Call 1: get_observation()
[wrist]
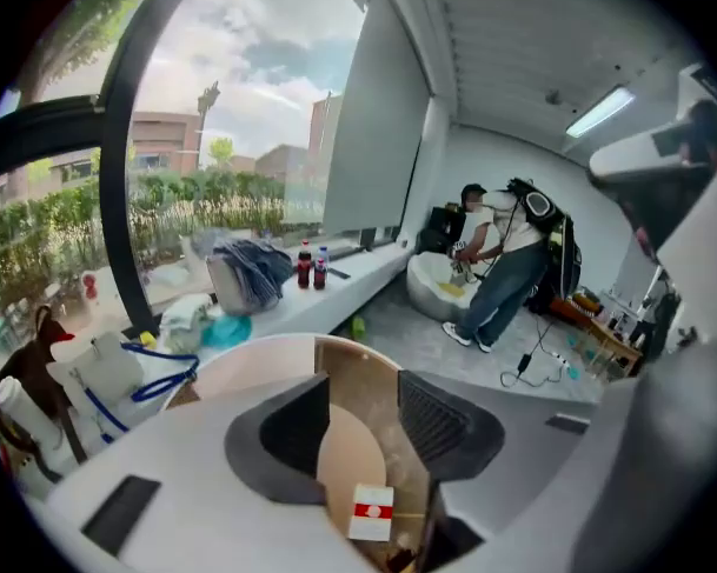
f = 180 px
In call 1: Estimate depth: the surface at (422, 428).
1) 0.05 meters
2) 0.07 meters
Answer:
2
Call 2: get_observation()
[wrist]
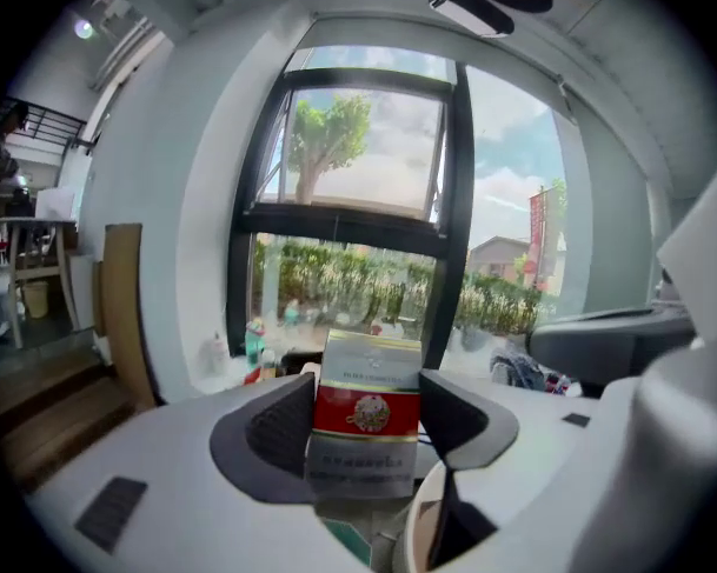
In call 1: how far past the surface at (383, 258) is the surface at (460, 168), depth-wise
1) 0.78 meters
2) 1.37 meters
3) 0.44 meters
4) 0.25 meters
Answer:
1
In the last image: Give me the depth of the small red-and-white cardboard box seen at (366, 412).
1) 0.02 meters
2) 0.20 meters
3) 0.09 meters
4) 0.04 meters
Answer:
3
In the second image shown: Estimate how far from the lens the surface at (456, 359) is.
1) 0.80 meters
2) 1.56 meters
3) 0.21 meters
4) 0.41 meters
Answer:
1
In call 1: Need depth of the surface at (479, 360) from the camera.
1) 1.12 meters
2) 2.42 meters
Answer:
1
